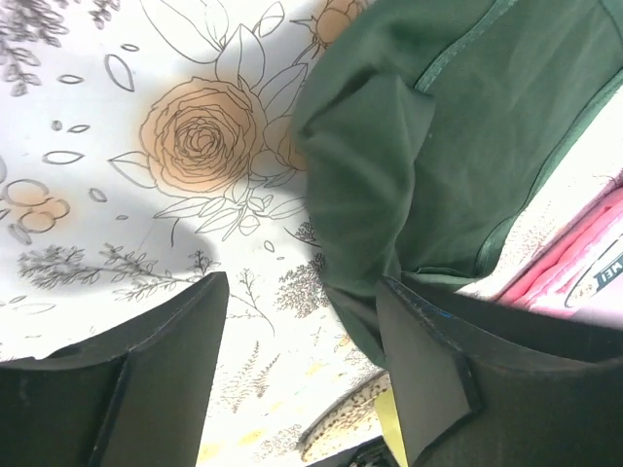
> How far is pixel (274, 345) from where the picture was taken?
Estimated at 0.223 metres.
> Find the distance between pixel (179, 356) and the camera.
Depth: 0.097 metres.
> Give me the range from the camera to pixel (156, 51).
0.097 metres, roughly.
> Please report the distance between the lens and pixel (317, 134).
About 0.124 metres.
> In the actual world, pixel (156, 51) is how far from pixel (274, 345)?
About 0.169 metres.
> What's the range from the camera to pixel (137, 137)?
Looks like 0.109 metres.
> Please tell me the depth of pixel (91, 210) as seen from the camera.
Its depth is about 0.115 metres.
